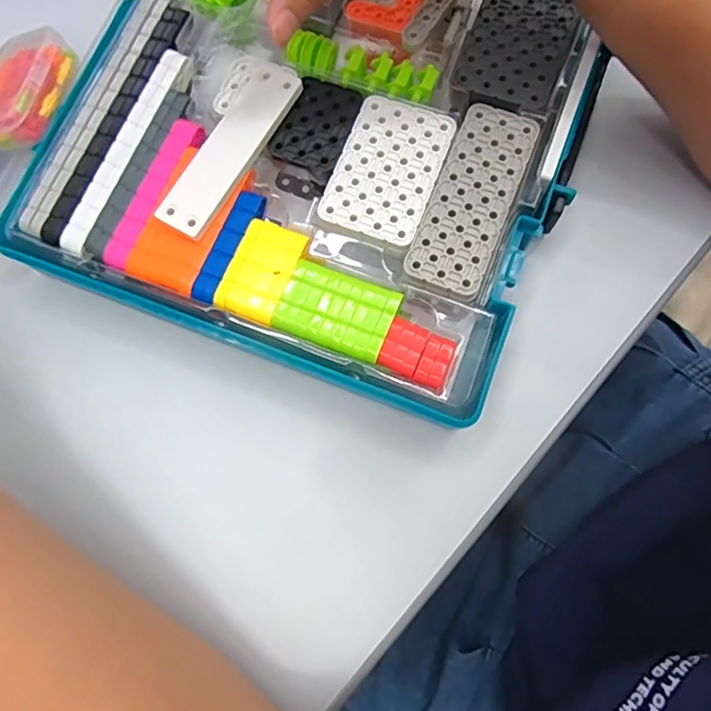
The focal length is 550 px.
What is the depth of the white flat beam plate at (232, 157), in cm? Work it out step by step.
Edge pixels: (275, 63), (183, 235)
True span ≈ 10.0 cm
Span in the image = sqrt((275 - 183)^2 + (235 - 63)^2) = 195 px
Distance from the camera = focal length * true span / span in the image = 550 * 10.0 / 195 = 28.2 cm
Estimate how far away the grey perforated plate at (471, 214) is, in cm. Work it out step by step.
Edge pixels: (511, 113), (437, 291)
True span ≈ 9.6 cm
Span in the image = sqrt((511 - 437)^2 + (291 - 113)^2) = 193 px
Distance from the camera = focal length * true span / span in the image = 550 * 9.6 / 193 = 27.4 cm
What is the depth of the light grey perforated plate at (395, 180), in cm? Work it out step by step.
Edge pixels: (412, 104), (360, 234)
True span ≈ 7.0 cm
Span in the image = sqrt((412 - 360)^2 + (234 - 104)^2) = 140 px
Distance from the camera = focal length * true span / span in the image = 550 * 7.0 / 140 = 27.5 cm
